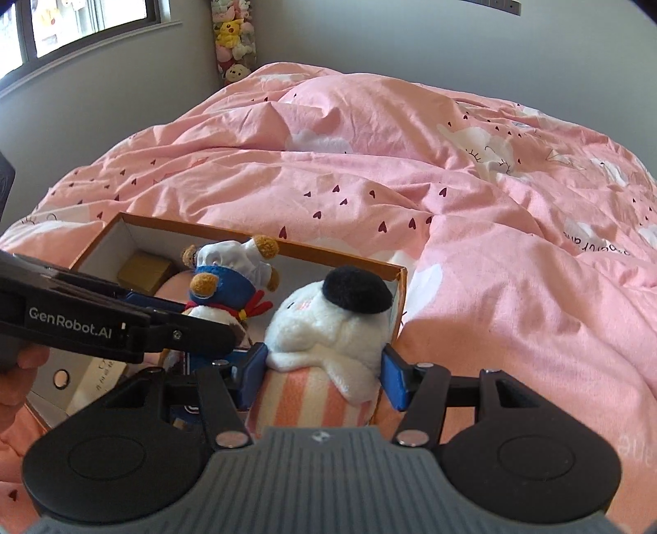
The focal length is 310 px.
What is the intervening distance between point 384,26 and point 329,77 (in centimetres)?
131.1

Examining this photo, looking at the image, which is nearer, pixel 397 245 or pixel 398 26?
pixel 397 245

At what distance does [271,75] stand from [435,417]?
3.404ft

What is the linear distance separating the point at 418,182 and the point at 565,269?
0.789 feet

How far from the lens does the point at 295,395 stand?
0.387 ft

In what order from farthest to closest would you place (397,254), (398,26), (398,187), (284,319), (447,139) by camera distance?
(398,26)
(447,139)
(398,187)
(397,254)
(284,319)

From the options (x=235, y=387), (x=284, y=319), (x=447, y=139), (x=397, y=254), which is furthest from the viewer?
(x=447, y=139)

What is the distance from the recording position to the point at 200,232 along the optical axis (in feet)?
0.84

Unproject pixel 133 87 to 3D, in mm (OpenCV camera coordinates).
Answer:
(-1006, -998, 1162)

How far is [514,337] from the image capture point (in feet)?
0.67

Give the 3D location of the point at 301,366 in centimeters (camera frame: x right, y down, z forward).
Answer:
(-1.0, 3.8, 12.6)

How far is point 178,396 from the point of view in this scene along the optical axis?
81 mm

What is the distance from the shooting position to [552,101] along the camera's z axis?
1201 mm

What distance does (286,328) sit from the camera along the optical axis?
0.435 feet

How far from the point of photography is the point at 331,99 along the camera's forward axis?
0.50 metres

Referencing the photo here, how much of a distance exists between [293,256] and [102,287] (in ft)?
0.48

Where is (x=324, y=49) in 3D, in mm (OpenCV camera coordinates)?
(4, -1413, 1539)

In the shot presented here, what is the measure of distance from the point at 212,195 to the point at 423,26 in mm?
1687

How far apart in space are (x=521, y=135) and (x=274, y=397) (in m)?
0.74

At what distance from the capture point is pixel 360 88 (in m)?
0.50

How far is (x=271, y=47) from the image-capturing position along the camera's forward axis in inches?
63.32

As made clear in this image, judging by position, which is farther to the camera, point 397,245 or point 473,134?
point 473,134
